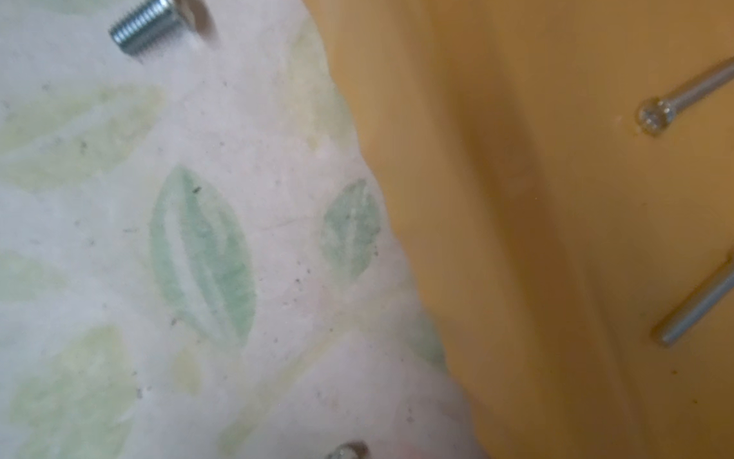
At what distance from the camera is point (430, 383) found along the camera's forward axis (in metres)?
0.104

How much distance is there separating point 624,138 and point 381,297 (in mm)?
75

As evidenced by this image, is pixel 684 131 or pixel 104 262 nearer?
pixel 104 262

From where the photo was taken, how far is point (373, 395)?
0.330ft

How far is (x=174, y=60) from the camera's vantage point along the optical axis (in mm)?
95

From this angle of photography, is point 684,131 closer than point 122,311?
No

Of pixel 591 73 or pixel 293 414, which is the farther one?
pixel 591 73

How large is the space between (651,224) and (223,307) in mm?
111

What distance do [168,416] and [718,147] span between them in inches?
6.09

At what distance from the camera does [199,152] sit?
9.5 centimetres

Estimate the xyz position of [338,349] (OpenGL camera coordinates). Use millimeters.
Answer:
(-7, -26, -100)

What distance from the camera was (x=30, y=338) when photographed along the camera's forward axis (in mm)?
83

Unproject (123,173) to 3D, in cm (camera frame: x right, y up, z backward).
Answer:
(-5.2, 1.1, -9.0)

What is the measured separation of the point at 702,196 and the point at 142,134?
14.2 cm

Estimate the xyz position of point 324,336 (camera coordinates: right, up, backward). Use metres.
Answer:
(-0.010, -0.023, -0.099)

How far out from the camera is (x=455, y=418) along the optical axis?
10.5cm

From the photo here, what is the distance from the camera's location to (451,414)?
105 mm

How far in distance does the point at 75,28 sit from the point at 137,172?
0.097 ft

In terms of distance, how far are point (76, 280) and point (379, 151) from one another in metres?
0.070

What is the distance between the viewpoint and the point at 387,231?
105 millimetres

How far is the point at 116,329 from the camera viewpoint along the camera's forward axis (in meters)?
0.088
